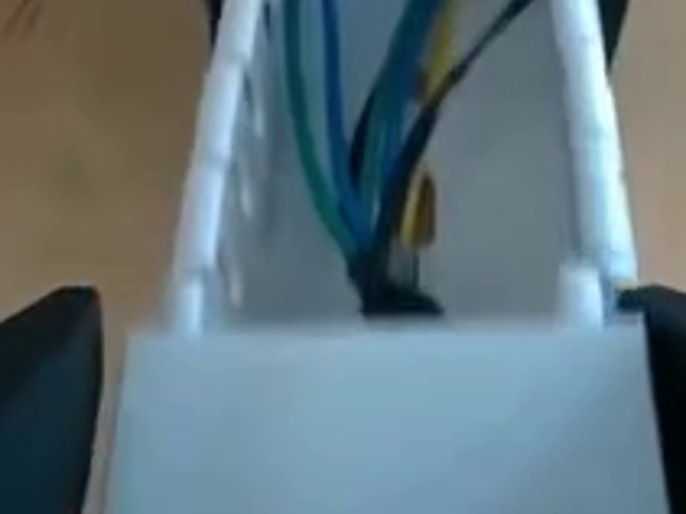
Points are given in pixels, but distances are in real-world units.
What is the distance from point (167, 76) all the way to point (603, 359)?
4.27 inches

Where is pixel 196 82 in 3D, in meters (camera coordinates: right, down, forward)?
(-0.025, -0.030, 0.179)

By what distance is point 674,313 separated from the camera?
9.8cm

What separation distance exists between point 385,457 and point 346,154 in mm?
82

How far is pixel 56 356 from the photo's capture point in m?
0.087

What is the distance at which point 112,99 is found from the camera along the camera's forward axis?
6.98 inches

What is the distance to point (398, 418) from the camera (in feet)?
0.302

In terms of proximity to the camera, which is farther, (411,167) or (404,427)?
(411,167)

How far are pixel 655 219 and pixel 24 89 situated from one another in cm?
10.7

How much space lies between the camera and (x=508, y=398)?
0.092 metres

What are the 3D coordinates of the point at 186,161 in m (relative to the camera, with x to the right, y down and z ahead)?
(-0.026, -0.016, 0.172)

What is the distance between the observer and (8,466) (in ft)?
0.253

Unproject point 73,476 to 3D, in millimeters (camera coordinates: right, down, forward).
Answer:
(-24, 19, 94)

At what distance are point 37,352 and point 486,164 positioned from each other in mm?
98

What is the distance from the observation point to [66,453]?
0.299 feet

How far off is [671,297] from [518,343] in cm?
1.8

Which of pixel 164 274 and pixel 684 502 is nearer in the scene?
pixel 684 502

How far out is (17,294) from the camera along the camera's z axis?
0.161 metres

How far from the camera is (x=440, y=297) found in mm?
158
